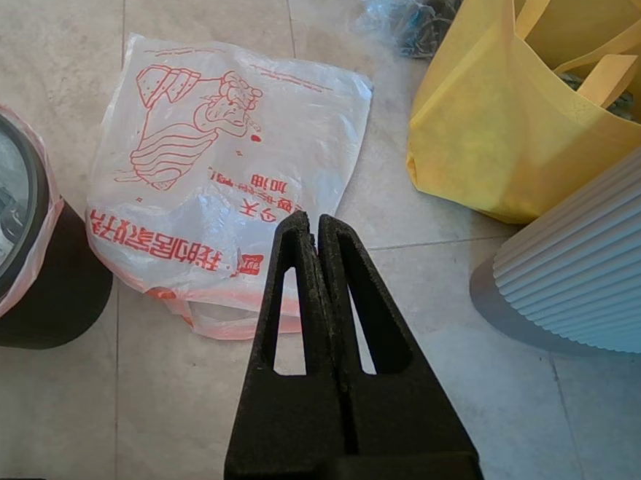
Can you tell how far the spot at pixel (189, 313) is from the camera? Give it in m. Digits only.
0.594
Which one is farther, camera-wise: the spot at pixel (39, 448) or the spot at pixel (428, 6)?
spot at pixel (428, 6)
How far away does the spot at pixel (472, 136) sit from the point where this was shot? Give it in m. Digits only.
0.525
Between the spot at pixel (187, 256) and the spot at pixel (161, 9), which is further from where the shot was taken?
spot at pixel (161, 9)
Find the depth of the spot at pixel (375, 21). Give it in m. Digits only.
0.734
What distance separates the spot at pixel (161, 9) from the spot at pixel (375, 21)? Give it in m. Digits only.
0.364
